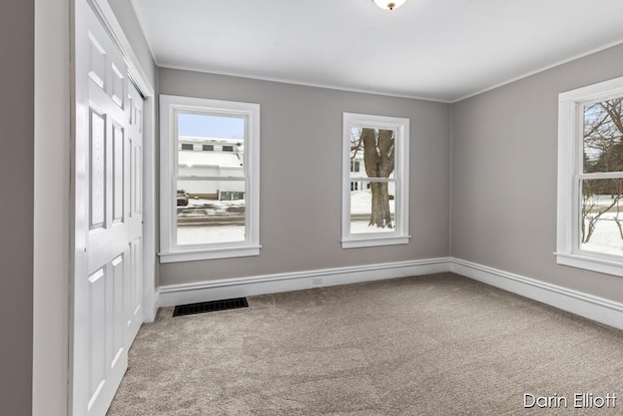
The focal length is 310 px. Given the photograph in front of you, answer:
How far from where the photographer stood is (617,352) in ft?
7.78

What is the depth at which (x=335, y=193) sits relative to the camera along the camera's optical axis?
157 inches

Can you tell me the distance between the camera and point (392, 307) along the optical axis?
3.29 m

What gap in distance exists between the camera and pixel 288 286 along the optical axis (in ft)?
12.5

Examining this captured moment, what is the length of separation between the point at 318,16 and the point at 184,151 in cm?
198

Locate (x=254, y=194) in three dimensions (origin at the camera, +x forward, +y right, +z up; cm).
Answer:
(361, -66, 15)

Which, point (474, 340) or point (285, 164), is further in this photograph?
point (285, 164)

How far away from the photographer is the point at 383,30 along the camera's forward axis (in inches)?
102

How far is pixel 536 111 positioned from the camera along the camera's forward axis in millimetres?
3451

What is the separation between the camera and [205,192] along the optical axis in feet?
11.6

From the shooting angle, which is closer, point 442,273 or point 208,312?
point 208,312

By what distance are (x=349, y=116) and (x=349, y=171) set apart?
0.71m

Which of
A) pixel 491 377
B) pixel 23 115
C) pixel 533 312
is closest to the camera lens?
pixel 23 115

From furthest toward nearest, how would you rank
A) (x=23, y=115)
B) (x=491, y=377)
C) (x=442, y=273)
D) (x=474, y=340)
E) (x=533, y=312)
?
(x=442, y=273), (x=533, y=312), (x=474, y=340), (x=491, y=377), (x=23, y=115)

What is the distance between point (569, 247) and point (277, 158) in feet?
10.6

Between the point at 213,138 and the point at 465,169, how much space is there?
3.40 metres

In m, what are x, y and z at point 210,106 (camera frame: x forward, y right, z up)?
(3.40, -1.10, 1.11)

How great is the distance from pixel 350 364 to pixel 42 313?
1829 mm

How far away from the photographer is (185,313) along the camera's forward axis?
10.2 ft

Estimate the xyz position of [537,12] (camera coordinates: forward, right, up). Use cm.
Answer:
(232, 167, 144)

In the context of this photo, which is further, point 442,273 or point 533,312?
point 442,273

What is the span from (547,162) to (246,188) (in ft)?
10.9

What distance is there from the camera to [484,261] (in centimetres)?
415
